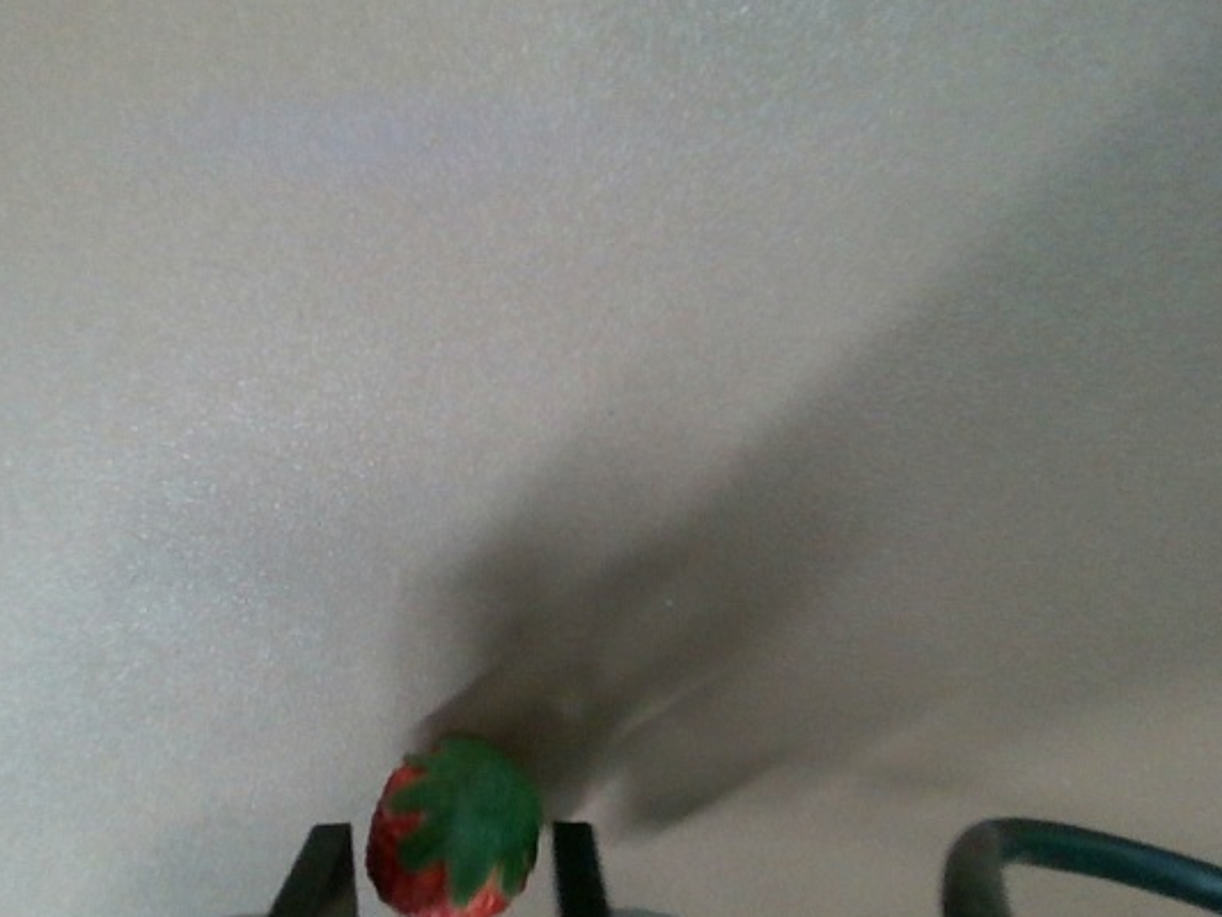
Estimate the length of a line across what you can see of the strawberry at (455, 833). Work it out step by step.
Real size ≈ 2.9 cm
Endpoints: (380, 796), (528, 870)
Size in the image = sqrt((528 - 380)^2 + (870 - 796)^2) = 165 px
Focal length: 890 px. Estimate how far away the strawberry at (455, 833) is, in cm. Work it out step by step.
Distance from the camera = focal length * real size / size in the image = 890 * 2.9 / 165 = 15.6 cm
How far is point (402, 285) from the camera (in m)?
0.147
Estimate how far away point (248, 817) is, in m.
0.186
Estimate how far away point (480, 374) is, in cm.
15.0
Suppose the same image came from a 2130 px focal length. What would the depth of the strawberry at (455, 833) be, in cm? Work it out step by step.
Distance from the camera = focal length * real size / size in the image = 2130 * 2.9 / 165 = 37.4 cm
